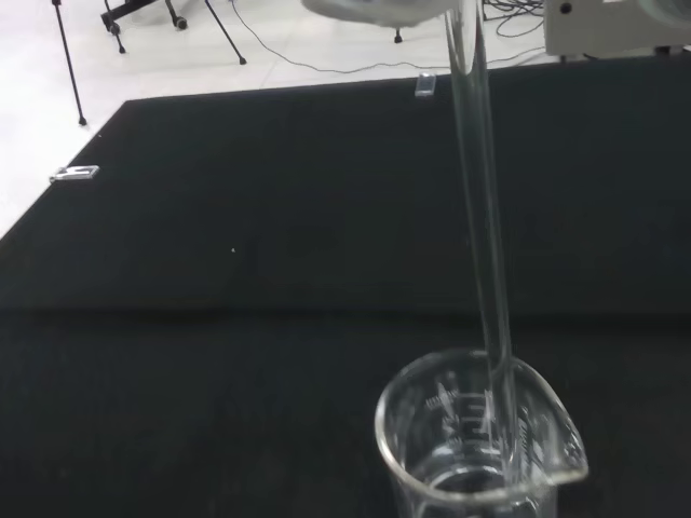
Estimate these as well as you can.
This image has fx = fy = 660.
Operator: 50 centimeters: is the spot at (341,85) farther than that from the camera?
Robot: yes
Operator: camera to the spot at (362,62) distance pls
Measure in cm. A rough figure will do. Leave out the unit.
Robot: 240
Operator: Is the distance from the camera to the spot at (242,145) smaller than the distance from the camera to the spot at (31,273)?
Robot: no
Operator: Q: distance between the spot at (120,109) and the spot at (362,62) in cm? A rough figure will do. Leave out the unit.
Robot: 178
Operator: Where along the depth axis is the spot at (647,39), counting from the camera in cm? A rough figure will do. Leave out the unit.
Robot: 193
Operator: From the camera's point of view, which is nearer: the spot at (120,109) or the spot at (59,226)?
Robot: spot at (59,226)
